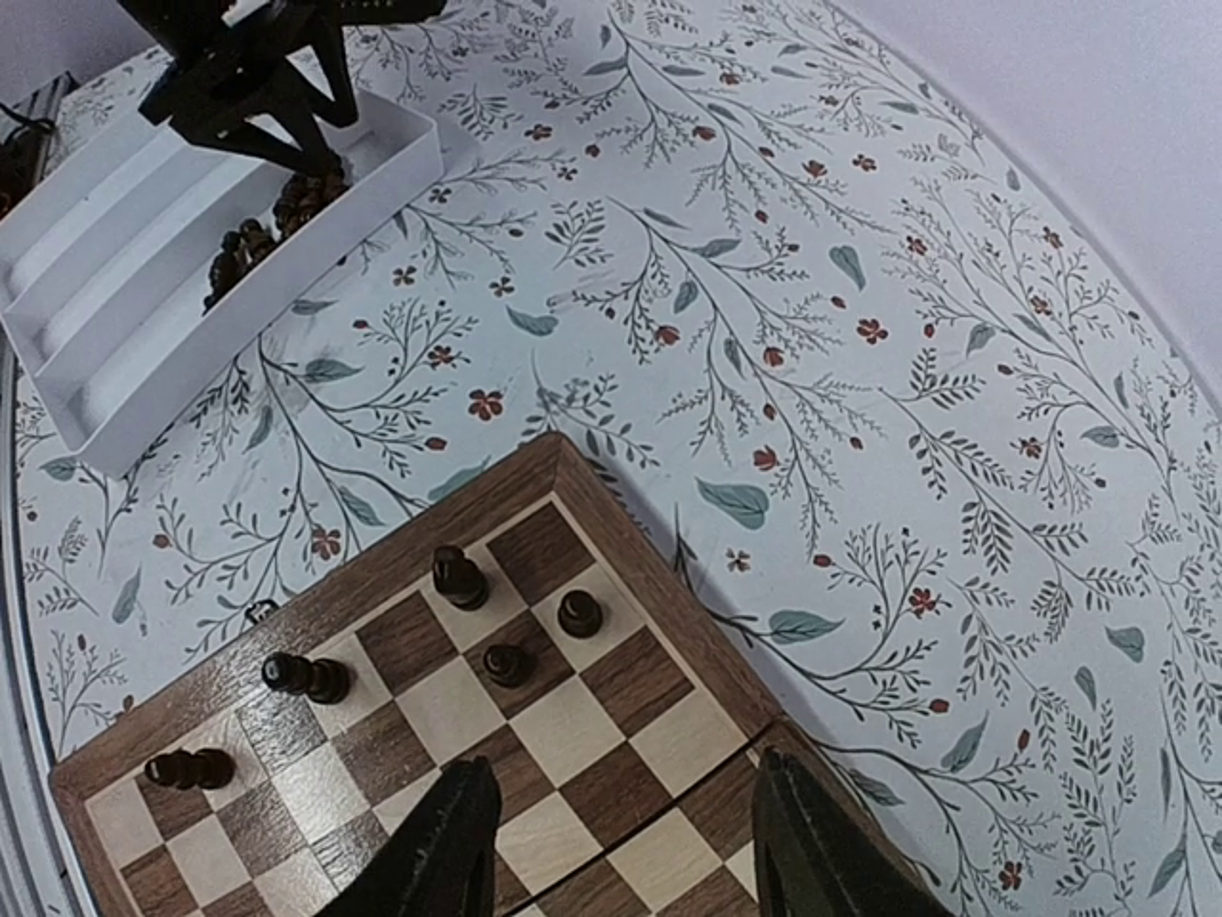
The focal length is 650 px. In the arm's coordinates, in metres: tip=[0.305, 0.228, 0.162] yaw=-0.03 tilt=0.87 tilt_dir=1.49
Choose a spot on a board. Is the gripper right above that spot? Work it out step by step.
Board: pixel (638, 707)
Spot straight below the gripper: (604, 760)
Error right in the picture ≈ 0.013 m
Error up in the picture ≈ 0.019 m
Picture right, in the arm's axes = (cos(yaw), sin(yaw)) = (cos(-0.03), sin(-0.03)) = (1.000, -0.030)
Picture up, in the arm's axes = (-sin(yaw), cos(yaw)) = (0.030, 1.000)
Move = error right · picture right + error up · picture up = 0.013 · (1.000, -0.030) + 0.019 · (0.030, 1.000) = (0.014, 0.019) m
Goal = tip + move = (0.305, 0.228) + (0.014, 0.019) = (0.319, 0.247) m
Distance to move = √(0.014² + 0.019²) = 0.024 m
Lined up (within 0.02 m)? 0.024 ≥ 0.02, so no
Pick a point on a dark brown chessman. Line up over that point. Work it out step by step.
Dark brown chessman: pixel (461, 581)
Spot straight below the gripper: (604, 760)
Error right in the picture ≈ -0.048 m
Error up in the picture ≈ 0.062 m
Picture right, in the arm's axes = (cos(yaw), sin(yaw)) = (cos(-0.03), sin(-0.03)) = (1.000, -0.030)
Picture up, in the arm's axes = (-sin(yaw), cos(yaw)) = (0.030, 1.000)
Move = error right · picture right + error up · picture up = -0.048 · (1.000, -0.030) + 0.062 · (0.030, 1.000) = (-0.046, 0.063) m
Goal = tip + move = (0.305, 0.228) + (-0.046, 0.063) = (0.259, 0.291) m
Distance to move = √((-0.046)² + 0.063²) = 0.078 m
Already lined up (within 0.02 m)? 0.078 ≥ 0.02, so no
